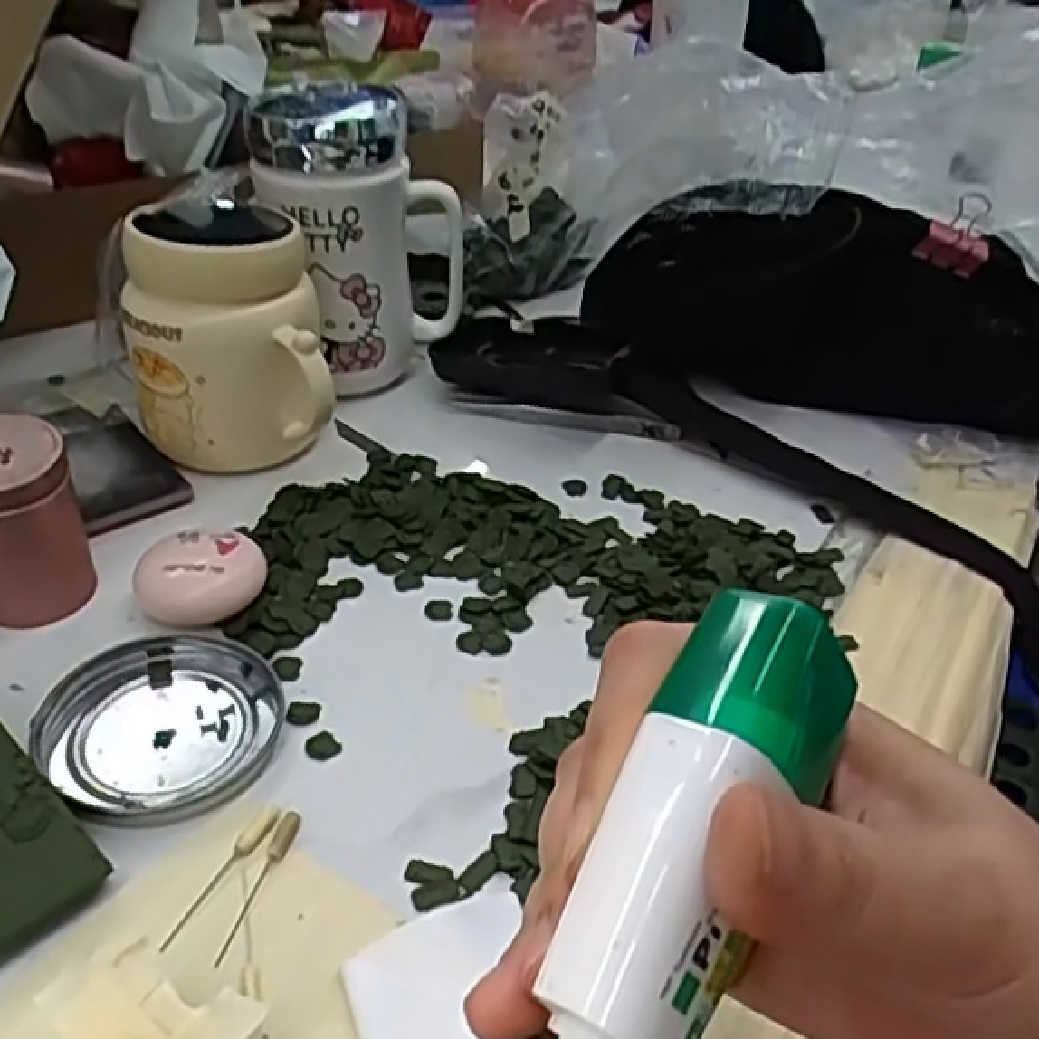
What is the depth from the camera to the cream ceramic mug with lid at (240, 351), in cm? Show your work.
Edges: (226, 198), (226, 473)
True size across the line of sight ≈ 12.7 cm
Size in pixels = 473 − 198 = 275 px
Focal length ≈ 1010 px
Distance = focal length × true size ÷ size in pixels = 1010 × 12.7 ÷ 275 = 46.6 cm
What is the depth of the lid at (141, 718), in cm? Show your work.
Edges: (28, 724), (284, 724)
True size across the line of sight ≈ 8.8 cm
Size in pixels = 284 − 28 = 256 px
Distance = focal length × true size ÷ size in pixels = 1010 × 8.8 ÷ 256 = 34.7 cm
